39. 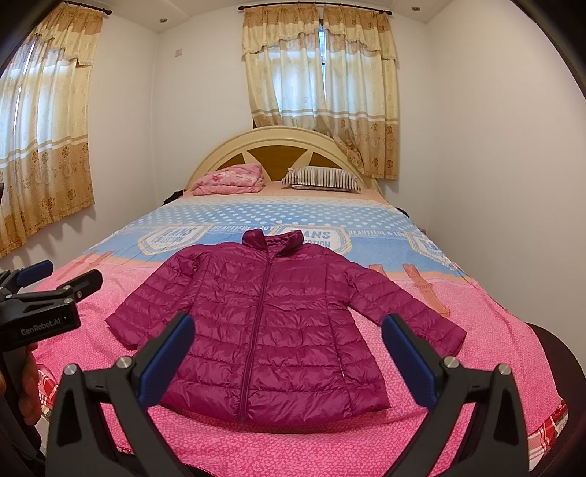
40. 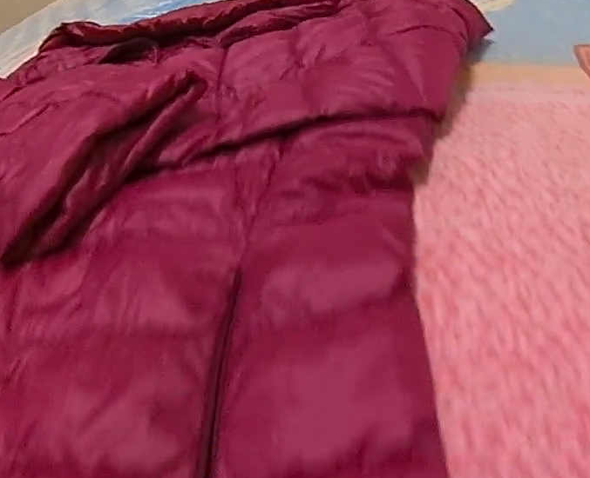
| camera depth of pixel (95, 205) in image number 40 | 20.8 cm |
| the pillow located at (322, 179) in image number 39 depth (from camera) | 170.0 cm |
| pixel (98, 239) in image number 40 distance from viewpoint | 19.1 cm |
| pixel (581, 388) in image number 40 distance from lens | 11.1 cm |
